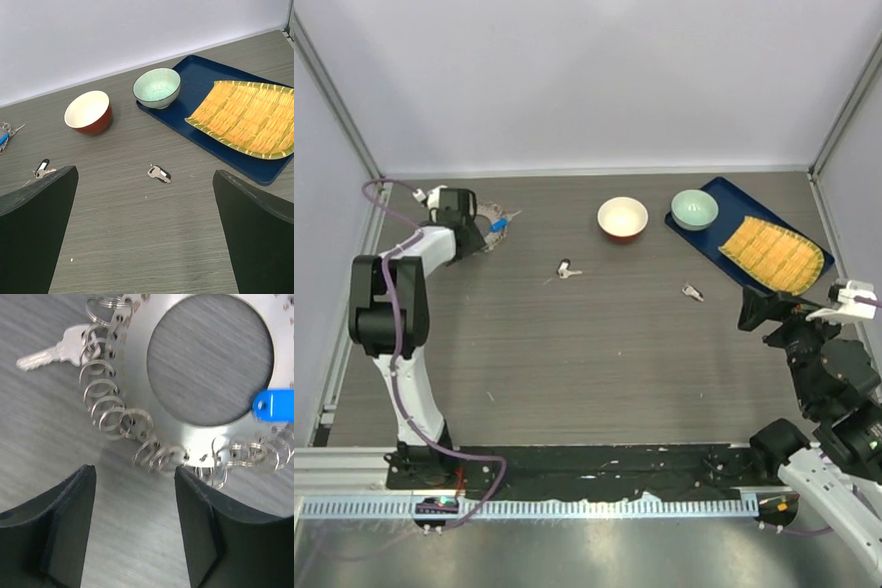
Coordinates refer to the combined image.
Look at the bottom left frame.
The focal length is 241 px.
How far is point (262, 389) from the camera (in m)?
0.170
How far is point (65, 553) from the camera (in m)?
0.088
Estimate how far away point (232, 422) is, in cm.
17.2
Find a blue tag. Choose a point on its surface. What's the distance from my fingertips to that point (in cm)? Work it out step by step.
Where the fingertips would meet: pixel (134, 471), depth ≈ 14.9 cm
Blue tag: pixel (291, 405), depth ≈ 16.3 cm
Forward = object depth - fingertip depth = 16.3 - 14.9 = 1.4 cm
Right of the fingertips ≈ 10.7 cm
Down from the fingertips ≈ -4.3 cm
Total distance = sqrt(forward^2 + right^2 + down^2) = sqrt(1.4^2 + 10.7^2 + (-4.3)^2) = 11.6 cm
